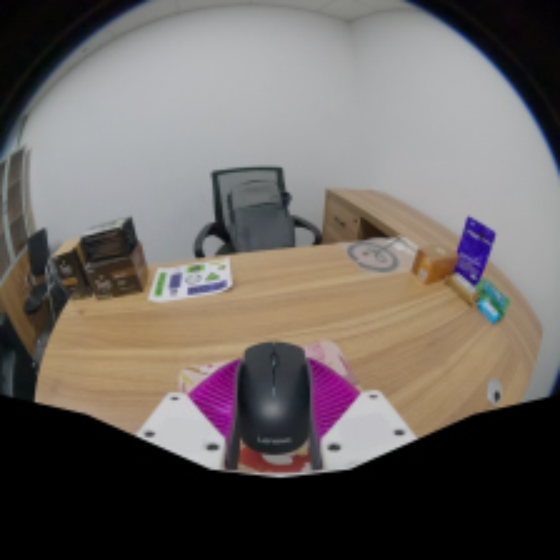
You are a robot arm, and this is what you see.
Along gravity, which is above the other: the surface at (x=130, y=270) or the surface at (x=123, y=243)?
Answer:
The one that's higher is the surface at (x=123, y=243).
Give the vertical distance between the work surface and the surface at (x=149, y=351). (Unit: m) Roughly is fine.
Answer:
Measured up from the work surface, the surface at (x=149, y=351) is at 0.00m.
